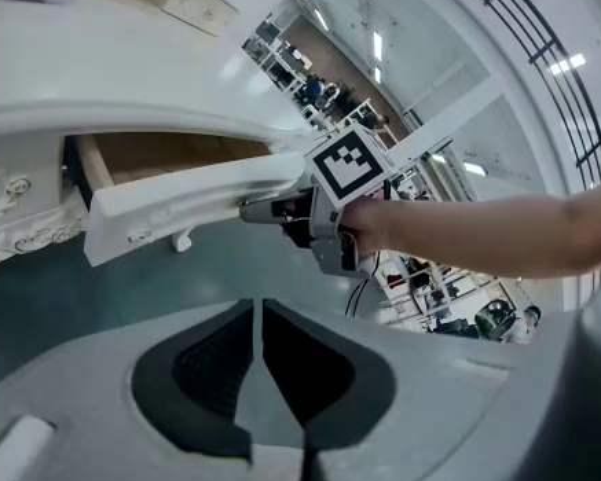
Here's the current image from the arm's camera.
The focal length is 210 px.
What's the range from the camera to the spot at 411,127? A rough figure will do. The camera is 4.3 m from the spot at 411,127.
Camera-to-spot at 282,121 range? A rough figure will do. 0.3 m.
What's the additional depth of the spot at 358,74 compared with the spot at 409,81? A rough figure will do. About 0.6 m.
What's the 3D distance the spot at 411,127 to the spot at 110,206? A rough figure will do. Roughly 5.6 m in a straight line.
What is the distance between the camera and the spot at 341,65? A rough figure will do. About 3.9 m.
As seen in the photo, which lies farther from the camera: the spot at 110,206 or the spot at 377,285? My answer is the spot at 377,285.
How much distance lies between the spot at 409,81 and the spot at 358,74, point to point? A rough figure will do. Roughly 1.2 m in a straight line.
